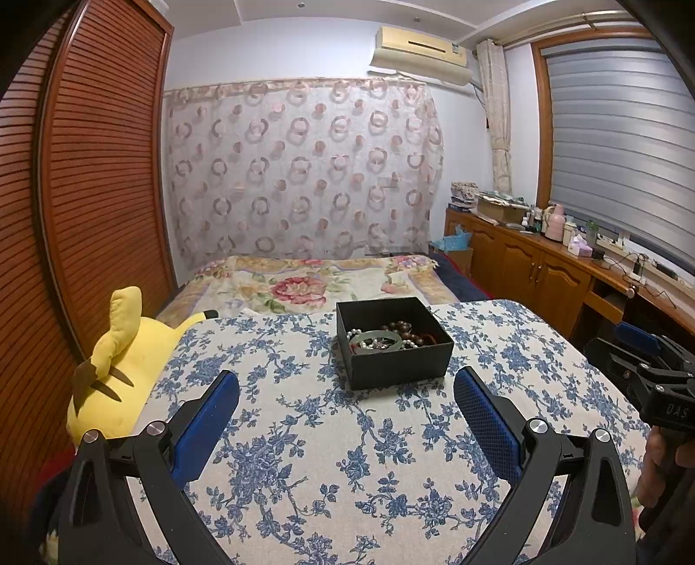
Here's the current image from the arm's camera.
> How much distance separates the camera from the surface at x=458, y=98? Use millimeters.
1799mm
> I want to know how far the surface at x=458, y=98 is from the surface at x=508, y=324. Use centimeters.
242.4cm
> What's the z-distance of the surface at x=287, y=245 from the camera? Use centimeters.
216.0cm
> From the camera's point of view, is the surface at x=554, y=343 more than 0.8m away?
Nope
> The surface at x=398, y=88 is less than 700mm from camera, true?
Nope
